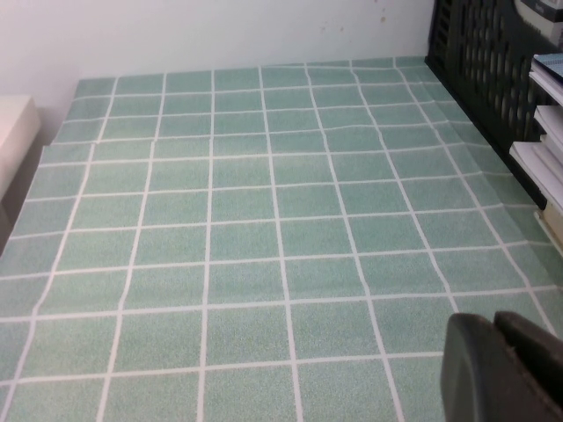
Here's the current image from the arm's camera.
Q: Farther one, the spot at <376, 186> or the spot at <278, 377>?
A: The spot at <376, 186> is deeper.
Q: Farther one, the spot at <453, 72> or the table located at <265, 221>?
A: The spot at <453, 72> is deeper.
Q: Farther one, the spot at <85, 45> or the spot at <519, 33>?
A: The spot at <85, 45> is deeper.
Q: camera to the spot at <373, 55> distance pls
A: Somewhere near 547 millimeters.
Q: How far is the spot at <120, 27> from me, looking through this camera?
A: Looks like 503 millimeters.
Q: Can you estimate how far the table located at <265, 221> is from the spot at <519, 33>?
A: Straight line: 228 millimeters.
